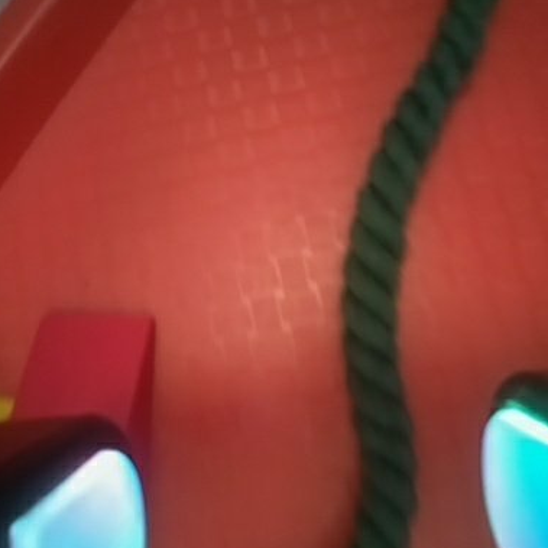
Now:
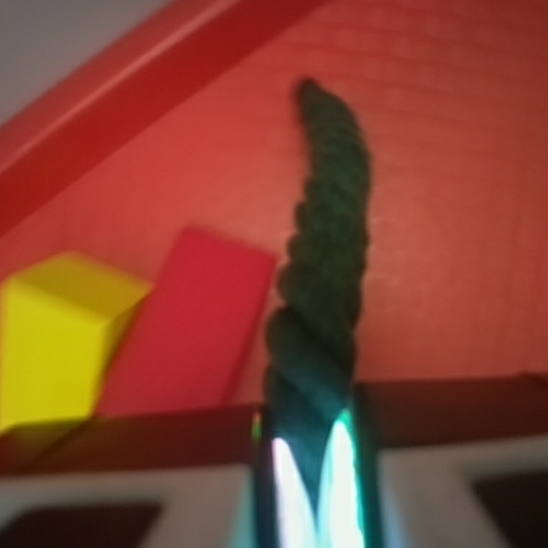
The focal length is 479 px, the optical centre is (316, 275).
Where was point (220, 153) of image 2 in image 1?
[56, 226]
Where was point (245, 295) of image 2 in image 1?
[124, 375]
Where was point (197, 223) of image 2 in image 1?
[55, 312]
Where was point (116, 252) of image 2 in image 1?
out of view
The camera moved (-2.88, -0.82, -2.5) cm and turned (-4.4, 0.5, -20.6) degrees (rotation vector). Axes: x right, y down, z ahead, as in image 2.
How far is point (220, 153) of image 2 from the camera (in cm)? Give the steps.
Same point in image 1: (56, 226)
Lens distortion: too large to triangulate
Depth ≈ 14.3 cm
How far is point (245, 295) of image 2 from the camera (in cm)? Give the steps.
Same point in image 1: (124, 375)
Lens distortion: small
Corrected for the turn = (124, 375) rotated by (4.4, -0.5, 20.6) degrees = (104, 264)
Shift in x = 104 − 245 = -141 px
Pixels from centre = 104 − 316 = -212 px
Depth = (focal length × move right − pixels from centre × move ahead) / shift = (479 × (-2.88) − (-212) × (-2.5)) / (-141) = (-1379.52 − 530) / (-141) = -1909.52 / (-141) = 13.5 cm
